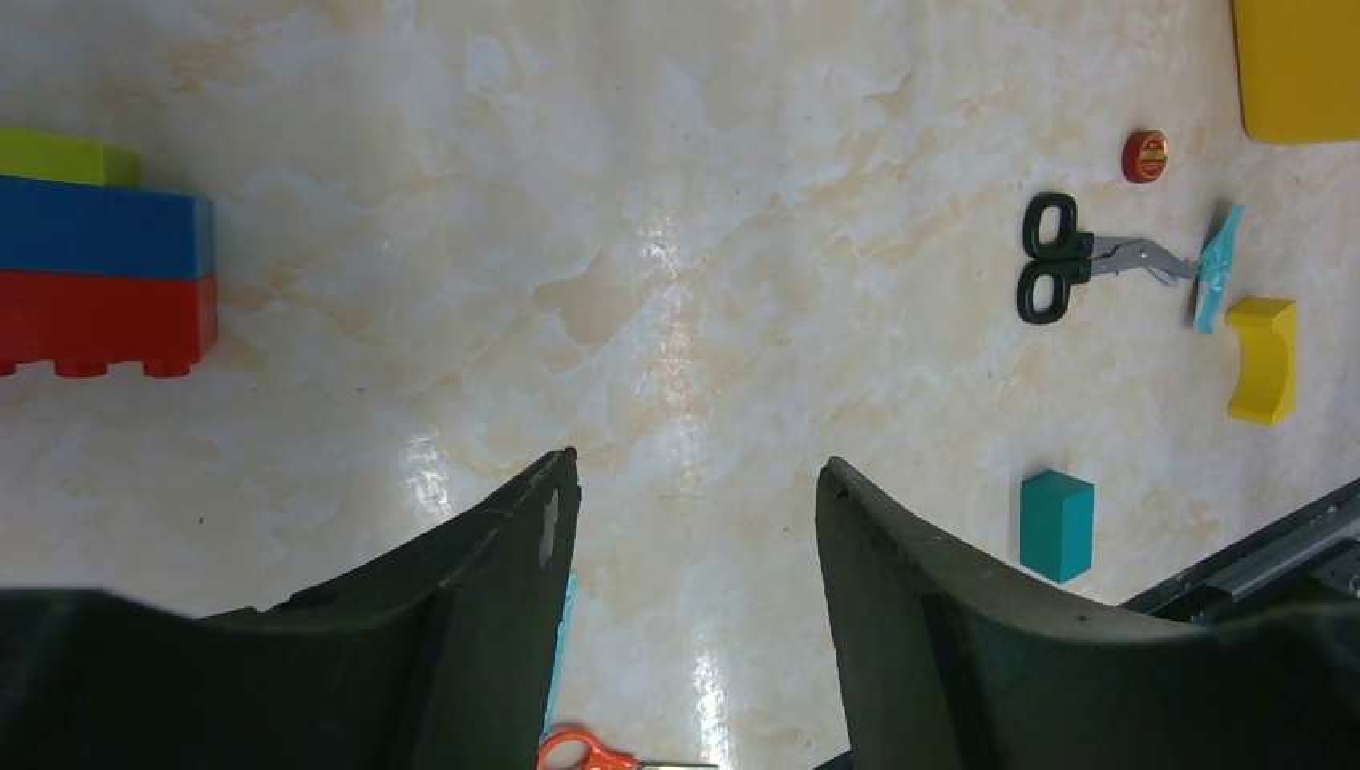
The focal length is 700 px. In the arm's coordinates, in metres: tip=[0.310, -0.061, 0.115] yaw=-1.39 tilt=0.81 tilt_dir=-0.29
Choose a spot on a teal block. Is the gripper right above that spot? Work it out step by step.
Teal block: pixel (1056, 496)
Spot straight below the gripper: (562, 396)
Error right in the image ≈ 0.250 m
Error up in the image ≈ -0.068 m
Image right, in the arm's axes = (cos(yaw), sin(yaw)) = (cos(-1.39), sin(-1.39)) = (0.180, -0.984)
Image up, in the arm's axes = (-sin(yaw), cos(yaw)) = (0.984, 0.180)
Move = error right × image right + error up × image up = 0.250 × (0.180, -0.984) + (-0.068) × (0.984, 0.180) = (-0.022, -0.258) m
Goal = tip + move = (0.310, -0.061) + (-0.022, -0.258) = (0.288, -0.319) m
Distance to move = √((-0.022)² + (-0.258)²) = 0.259 m
Lined up (within 0.02 m)? 0.259 ≥ 0.02, so no
